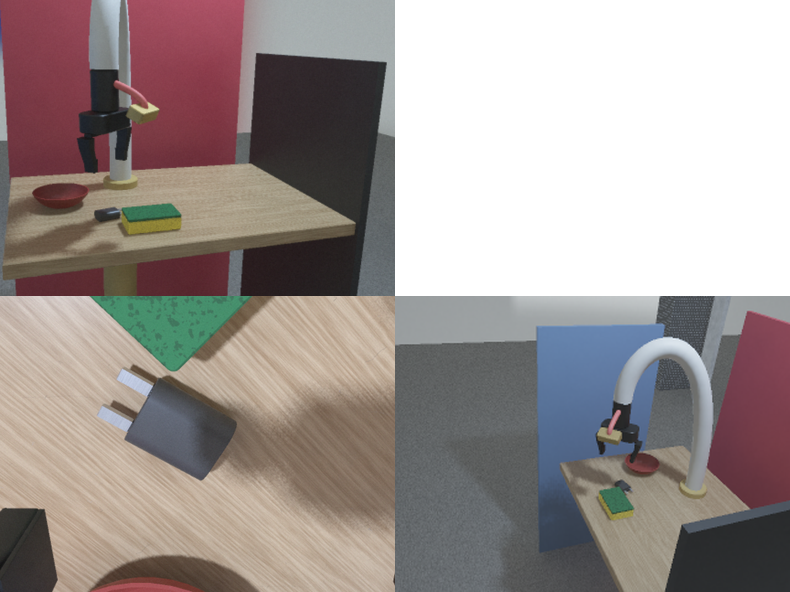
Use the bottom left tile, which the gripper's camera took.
how far away is the plug @ (x=173, y=425) from the camera in this shot
228 millimeters or so.
Checking: how far is the spot at (x=2, y=459) from my camera right now?
I'd estimate 267 millimeters.
Determine the distance from the plug @ (x=173, y=425) to the spot at (x=2, y=459).
I get 103 millimeters.
how far away is the spot at (x=58, y=499) from the camera in this shot
It's 275 millimeters away.
Estimate how far the spot at (x=143, y=581) lies from the spot at (x=45, y=452) in the physical scene.
roughly 86 millimeters
